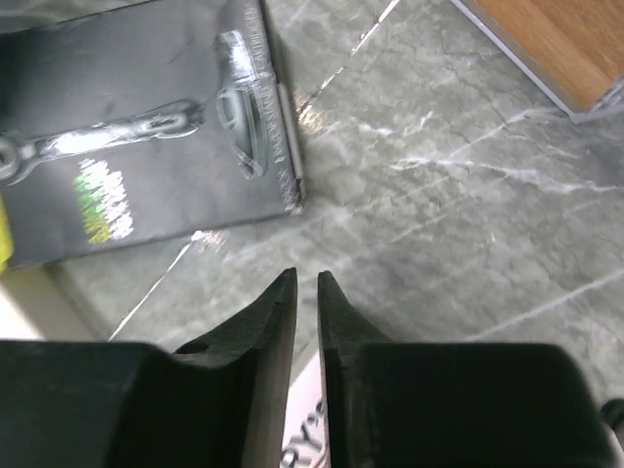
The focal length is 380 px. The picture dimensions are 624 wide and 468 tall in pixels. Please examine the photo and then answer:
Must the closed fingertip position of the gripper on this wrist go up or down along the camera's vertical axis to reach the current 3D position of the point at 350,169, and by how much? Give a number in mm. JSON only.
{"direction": "up", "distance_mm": 53}

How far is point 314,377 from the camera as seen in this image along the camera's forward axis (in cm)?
19.5

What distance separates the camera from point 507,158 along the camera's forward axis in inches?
8.33

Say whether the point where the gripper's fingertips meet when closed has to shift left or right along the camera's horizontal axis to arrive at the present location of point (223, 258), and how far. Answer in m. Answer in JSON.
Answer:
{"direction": "left", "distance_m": 0.050}

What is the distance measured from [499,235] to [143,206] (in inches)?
7.35

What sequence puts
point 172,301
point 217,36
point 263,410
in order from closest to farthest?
point 263,410 < point 217,36 < point 172,301

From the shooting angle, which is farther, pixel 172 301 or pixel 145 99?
pixel 172 301

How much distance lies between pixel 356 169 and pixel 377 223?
0.033m

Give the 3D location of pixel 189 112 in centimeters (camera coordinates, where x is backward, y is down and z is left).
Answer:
(-16.0, -5.0, 5.4)

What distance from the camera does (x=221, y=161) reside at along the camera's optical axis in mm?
162

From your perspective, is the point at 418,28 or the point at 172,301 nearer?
the point at 418,28

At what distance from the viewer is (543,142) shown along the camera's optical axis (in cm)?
21.0

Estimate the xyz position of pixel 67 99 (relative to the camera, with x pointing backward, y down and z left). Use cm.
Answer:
(-16.0, -5.6, 10.6)

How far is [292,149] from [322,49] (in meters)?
0.077

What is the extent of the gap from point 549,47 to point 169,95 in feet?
0.612

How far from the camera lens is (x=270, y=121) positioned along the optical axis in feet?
0.522

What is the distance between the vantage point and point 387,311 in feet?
0.737

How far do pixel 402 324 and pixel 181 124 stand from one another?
0.160 m

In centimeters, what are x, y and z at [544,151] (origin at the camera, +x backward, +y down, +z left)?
(-21.1, -4.5, -12.5)

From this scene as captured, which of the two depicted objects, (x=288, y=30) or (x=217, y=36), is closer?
(x=217, y=36)

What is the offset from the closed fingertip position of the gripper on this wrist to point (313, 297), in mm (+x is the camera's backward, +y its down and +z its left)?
(-75, 20, -2)

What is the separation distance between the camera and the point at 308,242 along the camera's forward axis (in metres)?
0.220

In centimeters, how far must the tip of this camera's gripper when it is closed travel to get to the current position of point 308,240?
7.2

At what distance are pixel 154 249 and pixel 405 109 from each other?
16.3 cm

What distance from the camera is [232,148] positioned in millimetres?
161

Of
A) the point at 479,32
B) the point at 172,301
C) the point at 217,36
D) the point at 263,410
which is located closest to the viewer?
the point at 263,410

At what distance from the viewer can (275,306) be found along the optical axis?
0.103 meters
